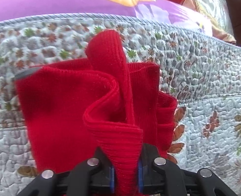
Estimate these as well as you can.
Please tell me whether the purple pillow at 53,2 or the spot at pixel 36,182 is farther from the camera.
The purple pillow at 53,2.
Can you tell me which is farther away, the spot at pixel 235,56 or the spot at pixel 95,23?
The spot at pixel 235,56.
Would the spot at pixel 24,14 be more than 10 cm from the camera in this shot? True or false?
True.
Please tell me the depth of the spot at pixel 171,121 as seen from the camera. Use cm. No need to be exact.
27 cm.
